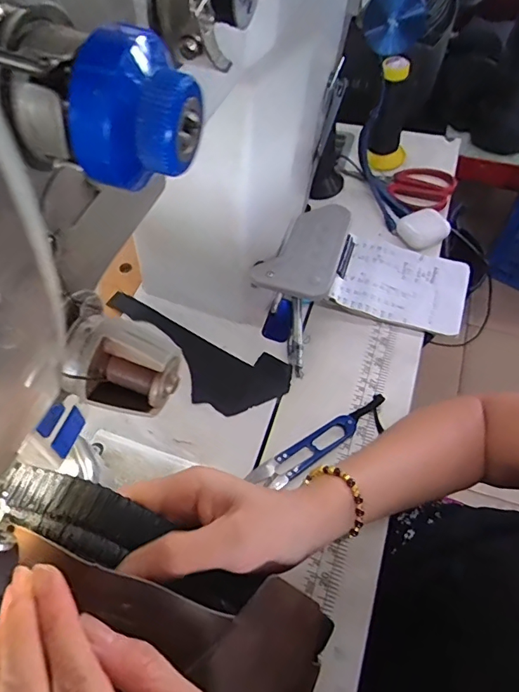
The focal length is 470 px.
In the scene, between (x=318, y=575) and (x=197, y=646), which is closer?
(x=197, y=646)

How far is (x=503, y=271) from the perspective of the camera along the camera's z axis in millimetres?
1765

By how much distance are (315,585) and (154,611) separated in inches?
7.94

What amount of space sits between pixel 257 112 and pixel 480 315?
5.109 feet

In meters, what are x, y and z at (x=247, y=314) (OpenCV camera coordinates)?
(-0.013, -0.033, 0.499)

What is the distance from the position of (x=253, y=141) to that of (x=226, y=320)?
8.84 inches

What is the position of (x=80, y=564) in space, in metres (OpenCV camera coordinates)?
(-0.073, 0.090, 0.193)

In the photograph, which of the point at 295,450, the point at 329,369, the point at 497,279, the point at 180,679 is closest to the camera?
the point at 180,679

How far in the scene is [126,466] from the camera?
39.9 cm

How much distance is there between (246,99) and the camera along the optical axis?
0.909 ft

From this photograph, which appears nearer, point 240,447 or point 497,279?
point 240,447

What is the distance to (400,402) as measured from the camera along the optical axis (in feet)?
1.438

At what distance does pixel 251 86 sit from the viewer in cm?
27.0

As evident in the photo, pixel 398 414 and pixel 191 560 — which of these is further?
pixel 398 414

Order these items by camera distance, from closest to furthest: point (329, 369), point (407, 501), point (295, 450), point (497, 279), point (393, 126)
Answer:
point (407, 501) → point (295, 450) → point (329, 369) → point (393, 126) → point (497, 279)

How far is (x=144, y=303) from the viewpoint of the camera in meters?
0.499

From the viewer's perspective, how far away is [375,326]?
49.8 cm

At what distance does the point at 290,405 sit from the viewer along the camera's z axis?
45.1cm

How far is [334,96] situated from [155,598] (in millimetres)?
384

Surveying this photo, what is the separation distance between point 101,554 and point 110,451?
20.2 centimetres

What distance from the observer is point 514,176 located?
2.673 ft

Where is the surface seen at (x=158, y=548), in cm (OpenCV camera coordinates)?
(-4.6, 9.1, 21.1)

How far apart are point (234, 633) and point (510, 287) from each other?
1.979 meters
